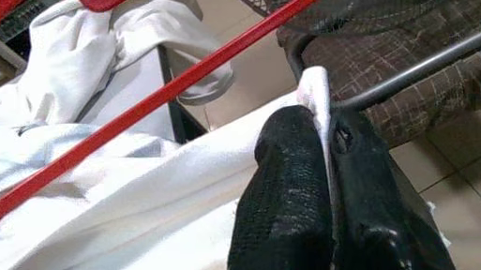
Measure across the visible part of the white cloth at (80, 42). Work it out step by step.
Physical size ≈ 10.0 cm
Edges: (61, 1), (103, 89)
Size in the image = √((103 − 61)² + (89 − 1)²) = 98 px
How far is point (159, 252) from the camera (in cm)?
11.3
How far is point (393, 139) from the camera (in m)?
0.61
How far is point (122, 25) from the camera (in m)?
0.41
